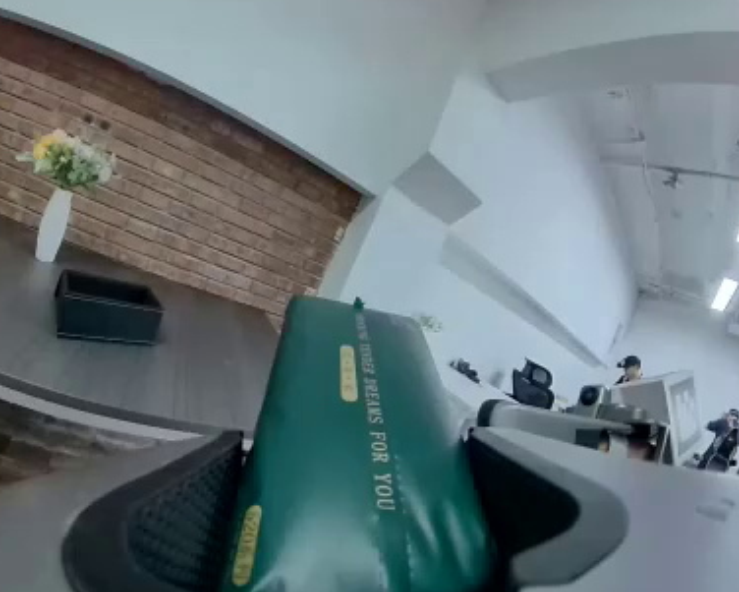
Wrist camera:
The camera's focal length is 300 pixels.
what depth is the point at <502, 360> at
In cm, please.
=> 246.2
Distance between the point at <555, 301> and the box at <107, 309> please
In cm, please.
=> 289.6
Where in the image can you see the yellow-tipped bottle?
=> not in the image
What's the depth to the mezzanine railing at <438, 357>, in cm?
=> no mezzanine railing visible
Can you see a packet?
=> yes
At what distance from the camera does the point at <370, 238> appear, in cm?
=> 120.6
